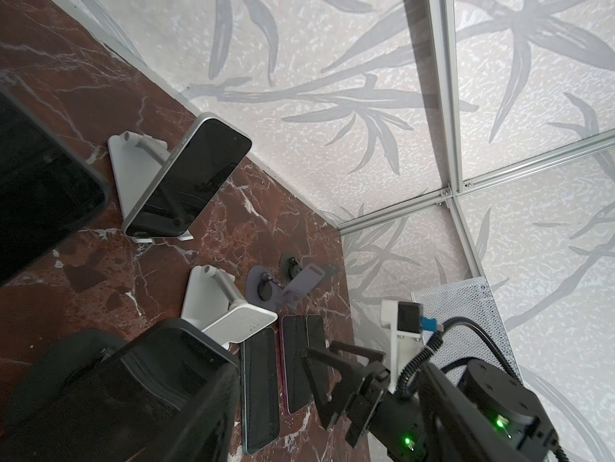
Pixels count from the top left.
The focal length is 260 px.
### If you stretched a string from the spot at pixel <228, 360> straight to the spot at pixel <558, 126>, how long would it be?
82.3 centimetres.

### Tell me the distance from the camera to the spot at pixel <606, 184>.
57.9 centimetres.

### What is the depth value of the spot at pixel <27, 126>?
11.7 centimetres.

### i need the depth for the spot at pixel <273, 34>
38.1 centimetres.

